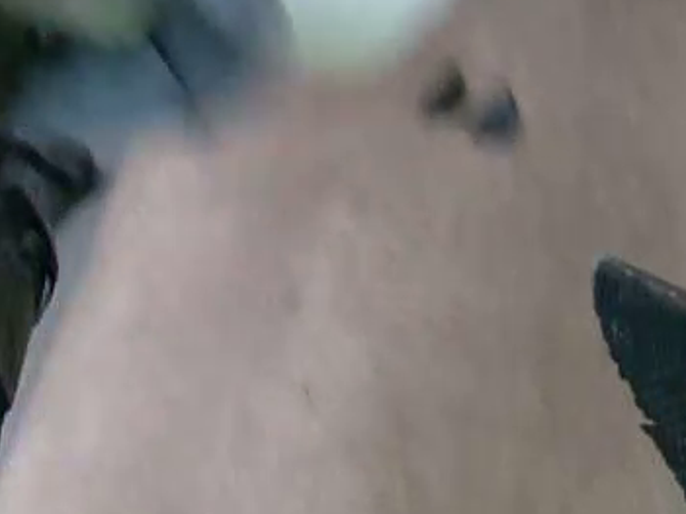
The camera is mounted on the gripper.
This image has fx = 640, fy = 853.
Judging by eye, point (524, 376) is 18.7 inches from the camera.
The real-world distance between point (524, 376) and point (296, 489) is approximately 7.5 inches.
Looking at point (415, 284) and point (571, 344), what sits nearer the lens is point (571, 344).
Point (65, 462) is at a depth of 26.2 inches.
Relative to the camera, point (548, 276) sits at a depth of 19.7 inches.
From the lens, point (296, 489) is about 20.5 inches away.
